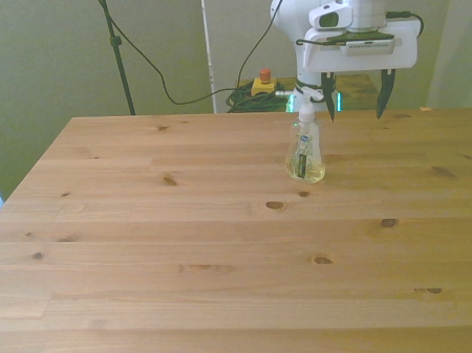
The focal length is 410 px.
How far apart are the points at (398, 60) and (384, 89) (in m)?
0.06
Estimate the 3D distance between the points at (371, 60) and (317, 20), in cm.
12.2
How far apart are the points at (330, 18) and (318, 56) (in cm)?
6.9
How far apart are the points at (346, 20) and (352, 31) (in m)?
0.03
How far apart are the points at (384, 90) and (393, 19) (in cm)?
12.4
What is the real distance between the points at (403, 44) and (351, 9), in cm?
11.7
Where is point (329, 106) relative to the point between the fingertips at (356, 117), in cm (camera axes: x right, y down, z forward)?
-5.3, -2.0, -2.1
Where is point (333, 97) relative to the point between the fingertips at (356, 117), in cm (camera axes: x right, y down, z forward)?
-4.9, -3.5, -2.9
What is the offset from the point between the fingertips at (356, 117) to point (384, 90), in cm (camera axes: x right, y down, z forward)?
4.2, -4.7, -3.7
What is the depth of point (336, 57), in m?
0.71
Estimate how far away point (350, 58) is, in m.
0.71
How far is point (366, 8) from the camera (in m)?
0.65
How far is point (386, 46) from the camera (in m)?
0.70
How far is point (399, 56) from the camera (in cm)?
71.2
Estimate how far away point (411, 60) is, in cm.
71.5
